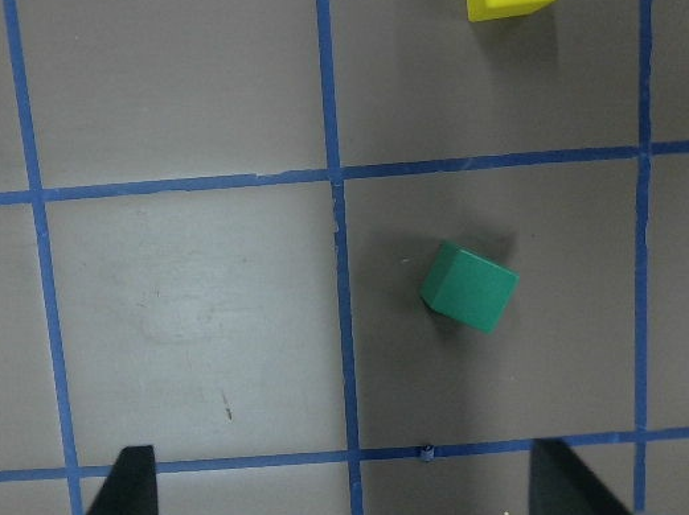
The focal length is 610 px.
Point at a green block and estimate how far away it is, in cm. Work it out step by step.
Location: (467, 287)
Endpoints: (431, 270), (506, 306)
Size in the image = sqrt((506 - 431)**2 + (306 - 270)**2) = 83 px
Actual size ~ 6.0 cm
Depth = focal length * actual size / size in the image = 610 * 6.0 / 83 = 44.1 cm
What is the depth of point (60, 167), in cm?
49.0
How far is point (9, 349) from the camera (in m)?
0.514
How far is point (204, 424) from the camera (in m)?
0.521
